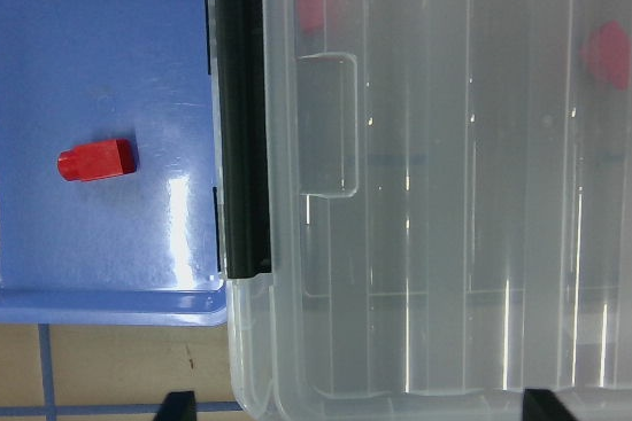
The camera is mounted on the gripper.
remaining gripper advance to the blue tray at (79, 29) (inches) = 12.8
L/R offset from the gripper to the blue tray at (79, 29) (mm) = left 224
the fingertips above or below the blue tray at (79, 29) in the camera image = below
